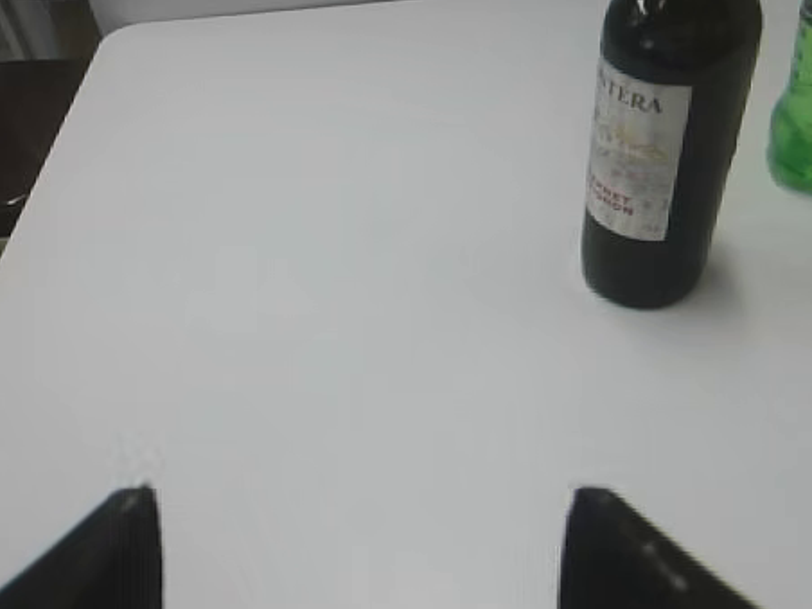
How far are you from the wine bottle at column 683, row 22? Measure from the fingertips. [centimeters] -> About 30.4 cm.
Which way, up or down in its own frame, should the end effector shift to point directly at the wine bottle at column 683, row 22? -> Up.
